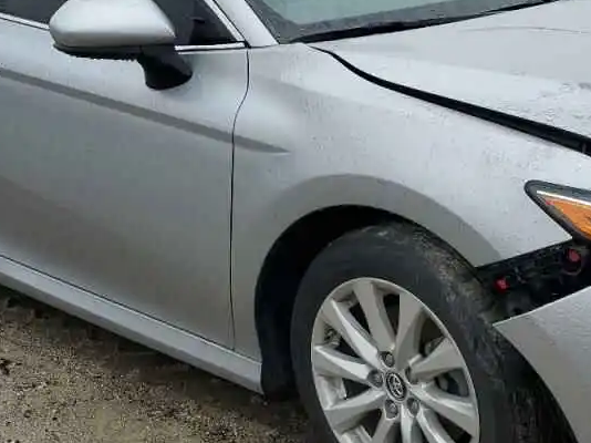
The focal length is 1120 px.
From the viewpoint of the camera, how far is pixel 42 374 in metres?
3.62

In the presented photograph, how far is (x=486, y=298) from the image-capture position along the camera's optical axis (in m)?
2.27

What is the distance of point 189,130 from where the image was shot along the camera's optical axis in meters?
2.80

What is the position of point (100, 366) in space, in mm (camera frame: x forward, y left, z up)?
(3660, 618, -459)

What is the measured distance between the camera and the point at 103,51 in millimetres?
2700

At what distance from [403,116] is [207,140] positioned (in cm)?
60

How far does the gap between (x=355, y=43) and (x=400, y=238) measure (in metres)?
0.53

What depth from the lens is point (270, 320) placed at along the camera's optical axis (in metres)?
2.80

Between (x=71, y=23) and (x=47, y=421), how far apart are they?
1238 mm

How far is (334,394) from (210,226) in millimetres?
516

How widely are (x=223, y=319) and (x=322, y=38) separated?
75 cm

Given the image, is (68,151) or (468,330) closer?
(468,330)

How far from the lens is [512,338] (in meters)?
2.18

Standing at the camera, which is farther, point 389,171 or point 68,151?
point 68,151

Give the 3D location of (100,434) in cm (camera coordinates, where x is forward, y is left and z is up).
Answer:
(323, 54, -60)

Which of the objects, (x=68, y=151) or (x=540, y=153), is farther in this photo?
(x=68, y=151)

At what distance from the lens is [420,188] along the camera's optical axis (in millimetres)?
2294

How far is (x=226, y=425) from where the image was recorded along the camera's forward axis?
3233 mm

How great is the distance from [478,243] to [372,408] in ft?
1.97

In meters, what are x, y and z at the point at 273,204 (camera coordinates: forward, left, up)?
(2.62, 0.05, 0.04)

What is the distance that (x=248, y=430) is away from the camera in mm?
3198
